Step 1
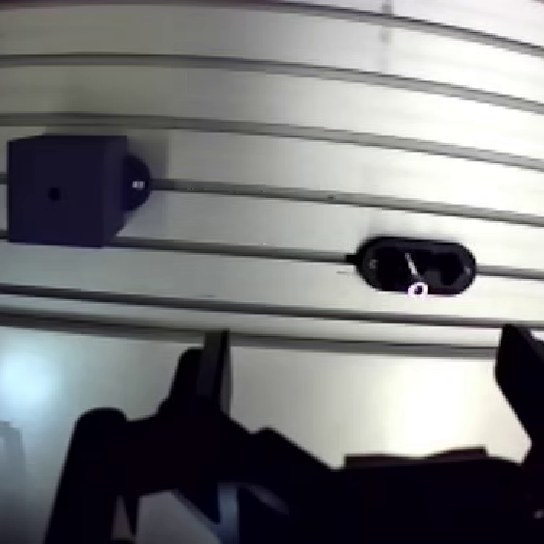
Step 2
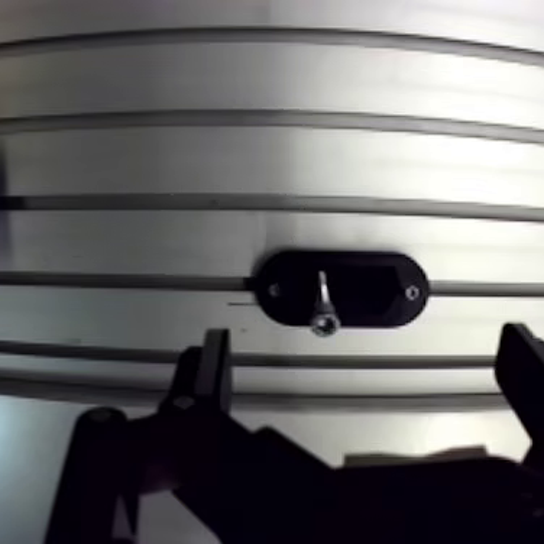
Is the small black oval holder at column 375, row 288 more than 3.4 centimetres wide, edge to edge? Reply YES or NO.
YES.

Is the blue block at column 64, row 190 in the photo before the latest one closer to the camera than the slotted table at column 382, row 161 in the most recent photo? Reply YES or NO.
NO.

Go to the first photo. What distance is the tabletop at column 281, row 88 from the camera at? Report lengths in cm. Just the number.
41.5

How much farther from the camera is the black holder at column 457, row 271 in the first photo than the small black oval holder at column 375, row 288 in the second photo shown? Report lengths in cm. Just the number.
11.8

